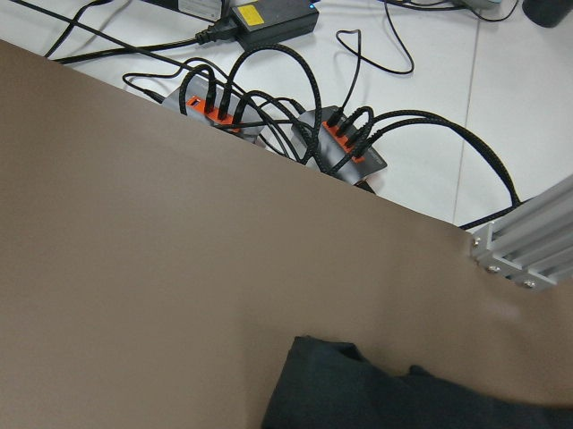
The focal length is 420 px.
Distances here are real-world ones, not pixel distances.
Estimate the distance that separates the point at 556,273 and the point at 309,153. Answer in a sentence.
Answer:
The vector from the point at 556,273 to the point at 309,153 has a length of 8.7 inches.
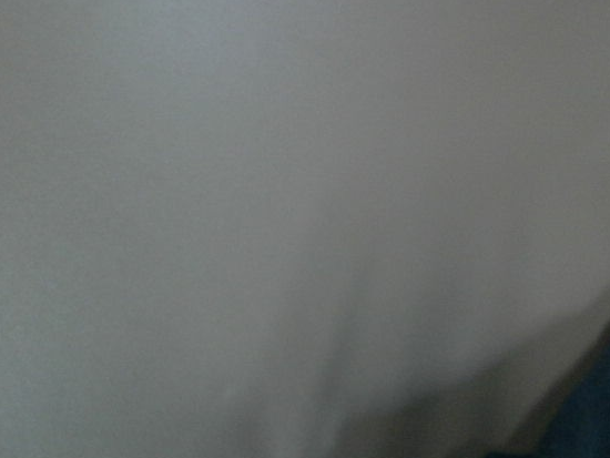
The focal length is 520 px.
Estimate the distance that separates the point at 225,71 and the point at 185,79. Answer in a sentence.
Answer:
The vector from the point at 225,71 to the point at 185,79 has a length of 0.6 inches.
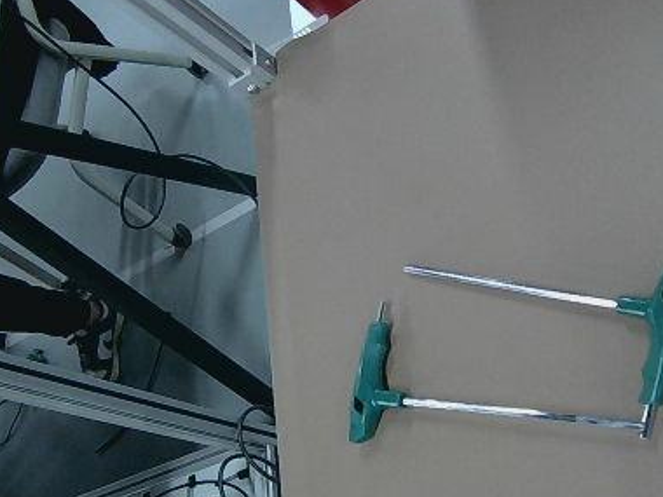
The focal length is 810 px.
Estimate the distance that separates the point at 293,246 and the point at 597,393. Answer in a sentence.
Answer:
The vector from the point at 293,246 to the point at 597,393 has a length of 11.1 inches.
